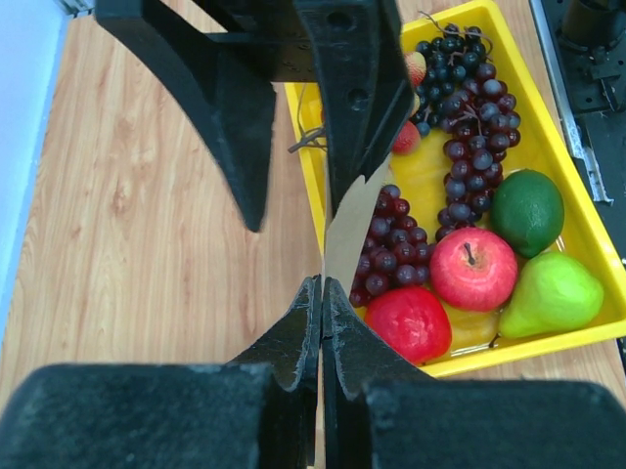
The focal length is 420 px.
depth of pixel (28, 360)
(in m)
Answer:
about 0.531 metres
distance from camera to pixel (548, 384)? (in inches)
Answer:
about 1.3 inches
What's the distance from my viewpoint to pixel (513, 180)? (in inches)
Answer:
about 15.4 inches
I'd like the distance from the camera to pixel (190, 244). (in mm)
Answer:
about 525 millimetres
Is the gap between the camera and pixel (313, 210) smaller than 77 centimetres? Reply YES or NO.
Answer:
YES
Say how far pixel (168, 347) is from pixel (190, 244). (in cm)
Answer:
about 12.4 centimetres
